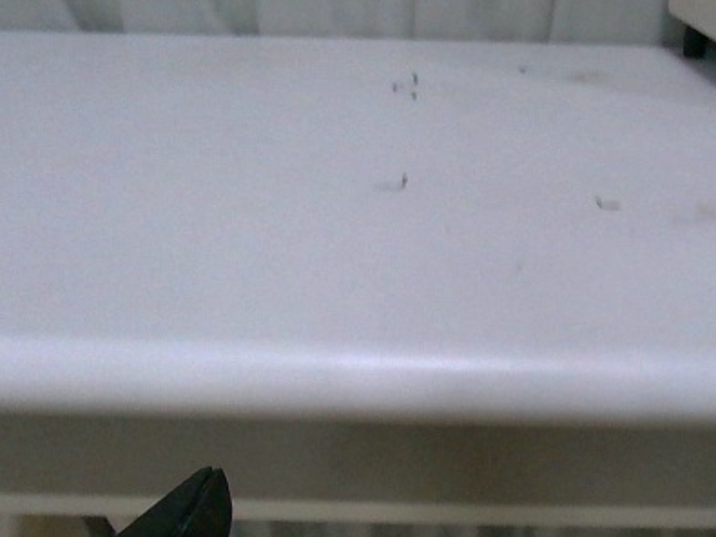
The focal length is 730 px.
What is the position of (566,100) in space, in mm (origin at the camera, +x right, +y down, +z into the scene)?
(145, -116, 497)

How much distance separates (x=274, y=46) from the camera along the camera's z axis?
2.020ft

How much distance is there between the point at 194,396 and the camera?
0.253m

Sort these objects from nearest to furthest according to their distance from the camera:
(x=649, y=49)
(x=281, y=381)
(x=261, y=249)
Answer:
(x=281, y=381)
(x=261, y=249)
(x=649, y=49)

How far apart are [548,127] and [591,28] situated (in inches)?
8.32

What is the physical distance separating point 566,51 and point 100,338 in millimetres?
472

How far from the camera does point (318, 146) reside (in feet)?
1.454

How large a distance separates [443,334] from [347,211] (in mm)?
115

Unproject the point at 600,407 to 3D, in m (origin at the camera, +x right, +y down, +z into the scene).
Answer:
(0.083, 0.047, 0.238)

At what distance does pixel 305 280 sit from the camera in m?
0.298

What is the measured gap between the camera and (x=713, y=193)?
361mm

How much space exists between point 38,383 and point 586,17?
530 millimetres

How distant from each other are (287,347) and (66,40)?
1.573 ft

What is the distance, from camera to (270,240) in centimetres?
33.1

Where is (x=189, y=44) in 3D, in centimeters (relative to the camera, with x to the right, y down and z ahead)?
(-13.5, -18.1, 62.2)

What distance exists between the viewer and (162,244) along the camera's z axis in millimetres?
331

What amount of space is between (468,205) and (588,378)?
13.9cm

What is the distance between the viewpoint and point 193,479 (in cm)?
9.5

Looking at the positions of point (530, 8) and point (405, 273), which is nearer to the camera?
point (405, 273)

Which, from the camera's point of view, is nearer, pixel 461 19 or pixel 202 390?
pixel 202 390

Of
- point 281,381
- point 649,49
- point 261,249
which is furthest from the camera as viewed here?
point 649,49

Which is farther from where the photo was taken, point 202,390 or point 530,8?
point 530,8

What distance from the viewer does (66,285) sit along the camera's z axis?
0.990 feet
